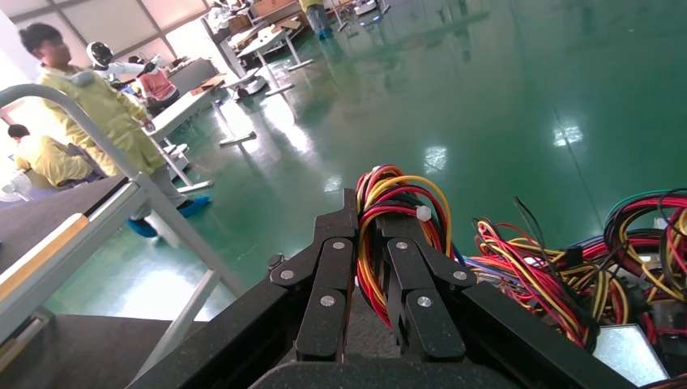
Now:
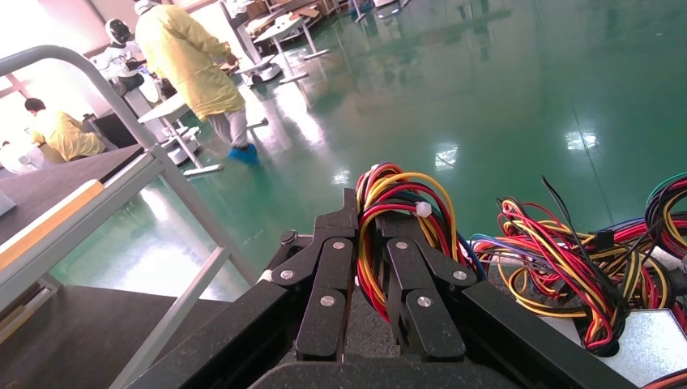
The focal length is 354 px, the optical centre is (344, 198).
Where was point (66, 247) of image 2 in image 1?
[52, 284]
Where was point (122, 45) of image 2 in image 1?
[105, 67]
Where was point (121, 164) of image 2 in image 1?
[106, 196]
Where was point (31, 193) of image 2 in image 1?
[15, 228]
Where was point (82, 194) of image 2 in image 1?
[67, 230]
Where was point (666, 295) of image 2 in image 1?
[627, 313]
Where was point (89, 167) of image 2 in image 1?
[73, 199]
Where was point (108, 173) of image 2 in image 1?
[93, 205]
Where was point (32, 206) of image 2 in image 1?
[17, 242]
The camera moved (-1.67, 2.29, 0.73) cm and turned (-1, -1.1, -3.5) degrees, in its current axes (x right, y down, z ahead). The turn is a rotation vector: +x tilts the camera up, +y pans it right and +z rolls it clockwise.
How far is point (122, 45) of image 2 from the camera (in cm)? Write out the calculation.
Match in image 1: (105, 67)
Lens distortion: small
Corrected for the turn = (105, 67) rotated by (1, 1.1, 3.5) degrees = (122, 48)
Parallax in y = 48 - 45 = 3 px, too small to triangulate
Depth by eye ~ 349.8 cm
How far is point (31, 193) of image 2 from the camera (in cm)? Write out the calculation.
Match in image 1: (15, 228)
Lens distortion: small
Corrected for the turn = (15, 228) rotated by (1, 1.1, 3.5) degrees = (27, 202)
Parallax in y = 202 - 193 = 9 px, too small to triangulate
Depth by eye ~ 83.6 cm
